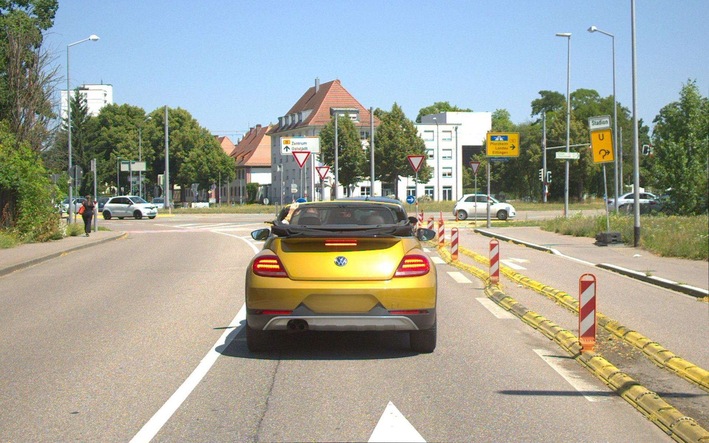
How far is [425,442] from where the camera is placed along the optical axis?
781 cm

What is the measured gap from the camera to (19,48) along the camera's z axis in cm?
5218

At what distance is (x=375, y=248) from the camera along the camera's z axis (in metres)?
11.2

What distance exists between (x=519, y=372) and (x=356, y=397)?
190 centimetres

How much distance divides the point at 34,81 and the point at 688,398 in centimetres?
4399

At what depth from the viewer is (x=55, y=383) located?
10.4 meters

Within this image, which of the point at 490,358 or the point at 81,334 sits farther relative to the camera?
the point at 81,334

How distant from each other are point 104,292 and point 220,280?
8.43 ft

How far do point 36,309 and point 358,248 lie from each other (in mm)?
7962

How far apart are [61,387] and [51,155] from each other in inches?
1371

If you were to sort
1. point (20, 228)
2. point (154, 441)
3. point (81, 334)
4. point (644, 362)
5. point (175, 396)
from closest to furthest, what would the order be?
point (154, 441) → point (175, 396) → point (644, 362) → point (81, 334) → point (20, 228)

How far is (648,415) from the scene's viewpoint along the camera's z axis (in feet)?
28.7

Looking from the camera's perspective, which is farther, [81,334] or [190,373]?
[81,334]

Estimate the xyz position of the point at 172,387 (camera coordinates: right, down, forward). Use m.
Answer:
(-1.43, 1.35, 10.07)

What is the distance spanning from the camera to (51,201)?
42.6 m

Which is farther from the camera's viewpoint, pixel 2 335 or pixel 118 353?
pixel 2 335

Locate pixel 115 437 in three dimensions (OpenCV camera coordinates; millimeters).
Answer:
(-1496, 1388, 8014)

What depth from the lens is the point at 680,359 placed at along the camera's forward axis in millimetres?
10905

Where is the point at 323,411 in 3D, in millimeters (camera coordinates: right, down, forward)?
(-201, 1346, 8836)

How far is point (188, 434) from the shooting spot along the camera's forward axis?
806 cm

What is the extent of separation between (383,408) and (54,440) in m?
2.30

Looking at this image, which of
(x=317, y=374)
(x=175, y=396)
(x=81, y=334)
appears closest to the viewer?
(x=175, y=396)

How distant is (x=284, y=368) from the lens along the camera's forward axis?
36.4 ft
